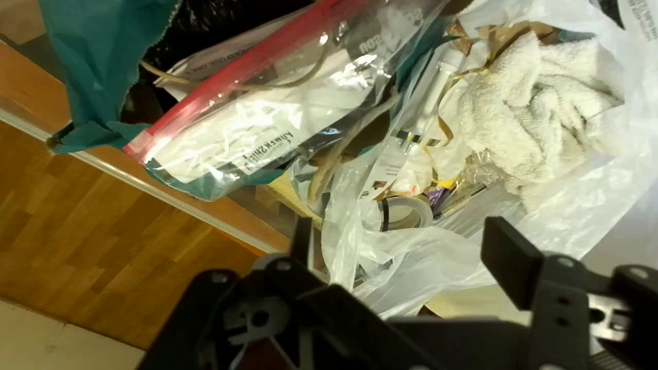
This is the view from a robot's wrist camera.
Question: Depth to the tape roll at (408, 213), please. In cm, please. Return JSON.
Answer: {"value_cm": 41.4}

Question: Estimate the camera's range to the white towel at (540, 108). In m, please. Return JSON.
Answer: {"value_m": 0.334}

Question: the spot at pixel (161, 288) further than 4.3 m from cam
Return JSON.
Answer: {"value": false}

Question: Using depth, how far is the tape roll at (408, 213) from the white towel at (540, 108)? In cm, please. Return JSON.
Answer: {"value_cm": 16.2}

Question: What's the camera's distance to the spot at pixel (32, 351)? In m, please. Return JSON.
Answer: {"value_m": 2.003}

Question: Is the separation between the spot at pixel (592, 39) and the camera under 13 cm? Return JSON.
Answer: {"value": false}

